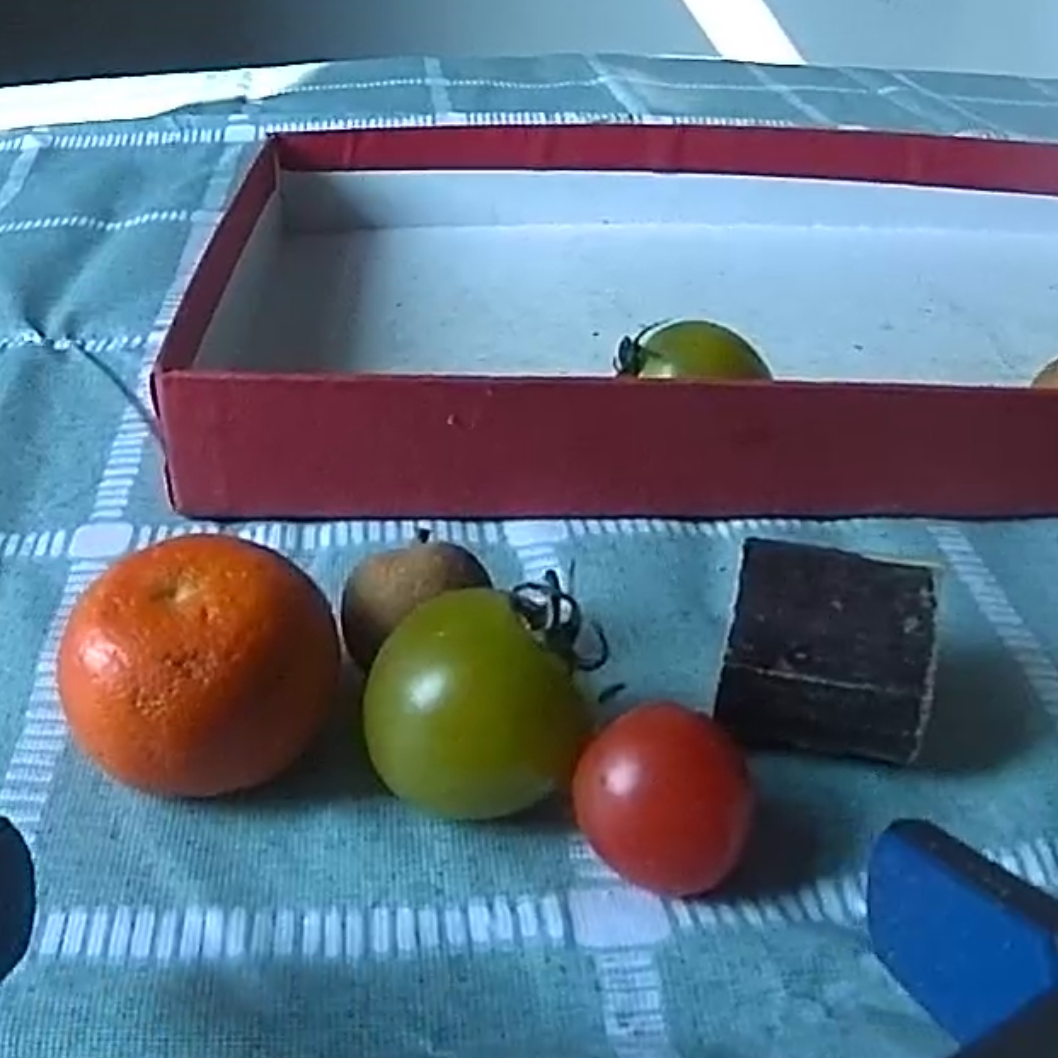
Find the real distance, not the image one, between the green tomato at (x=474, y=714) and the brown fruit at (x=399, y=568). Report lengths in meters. 0.045 m
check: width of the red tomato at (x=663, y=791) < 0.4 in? no
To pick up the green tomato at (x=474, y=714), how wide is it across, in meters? 0.031 m
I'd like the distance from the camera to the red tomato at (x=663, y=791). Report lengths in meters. 0.168 m
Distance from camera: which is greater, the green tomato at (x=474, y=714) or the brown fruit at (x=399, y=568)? the brown fruit
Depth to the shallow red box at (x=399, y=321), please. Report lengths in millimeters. 347 mm
